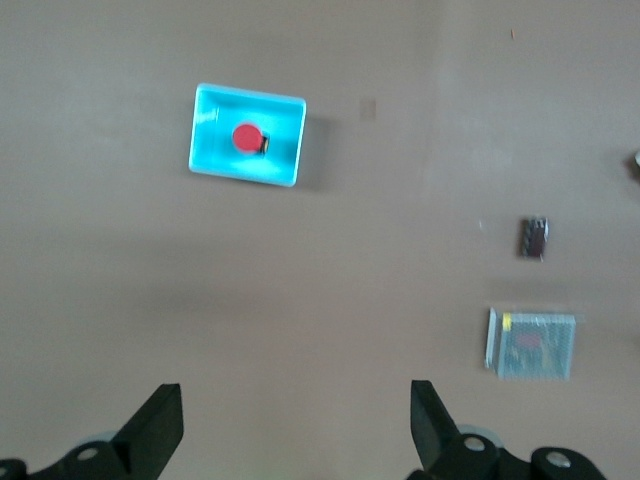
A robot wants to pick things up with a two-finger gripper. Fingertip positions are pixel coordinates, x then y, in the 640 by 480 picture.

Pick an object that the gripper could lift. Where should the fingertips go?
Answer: [[241, 158], [261, 121]]

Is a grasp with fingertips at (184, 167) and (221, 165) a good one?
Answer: No

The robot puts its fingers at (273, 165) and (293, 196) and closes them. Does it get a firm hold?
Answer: Yes

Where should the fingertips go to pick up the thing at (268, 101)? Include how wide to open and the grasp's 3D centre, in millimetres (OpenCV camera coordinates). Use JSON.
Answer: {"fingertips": [[237, 112], [241, 85]], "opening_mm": 36, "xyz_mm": [-115, -199, 529]}

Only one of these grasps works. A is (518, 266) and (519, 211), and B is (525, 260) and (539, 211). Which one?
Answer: B

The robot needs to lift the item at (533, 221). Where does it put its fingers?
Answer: [[518, 234], [548, 238]]

